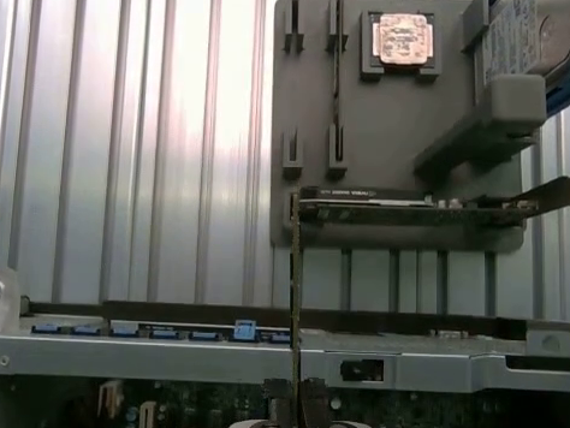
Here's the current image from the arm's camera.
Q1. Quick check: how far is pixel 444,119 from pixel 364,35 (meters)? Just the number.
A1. 0.096

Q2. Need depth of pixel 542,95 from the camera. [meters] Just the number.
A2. 0.269

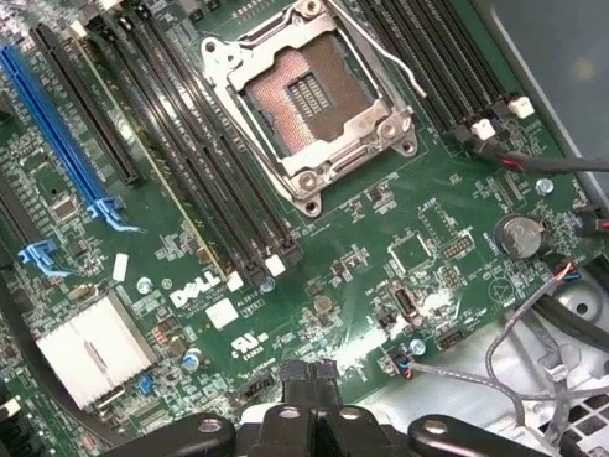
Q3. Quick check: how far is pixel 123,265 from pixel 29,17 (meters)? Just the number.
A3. 0.135

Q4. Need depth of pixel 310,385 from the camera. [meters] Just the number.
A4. 0.135

